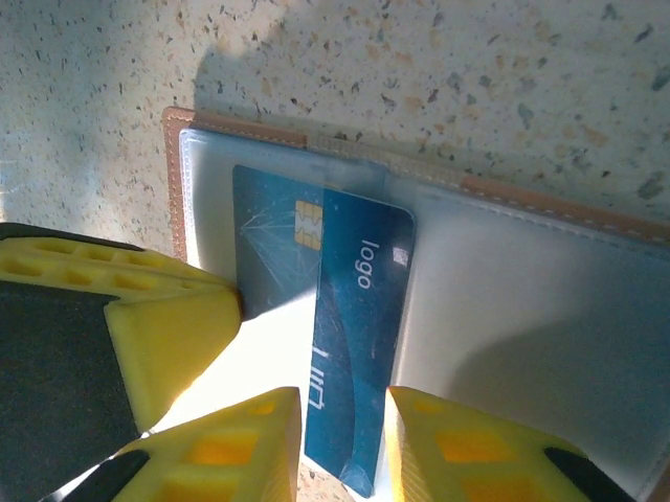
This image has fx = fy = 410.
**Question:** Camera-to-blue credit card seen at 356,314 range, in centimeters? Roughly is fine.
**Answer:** 11 centimetres.

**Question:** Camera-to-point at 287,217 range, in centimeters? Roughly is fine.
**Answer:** 11 centimetres.

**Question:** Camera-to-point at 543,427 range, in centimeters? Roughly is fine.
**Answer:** 9 centimetres.

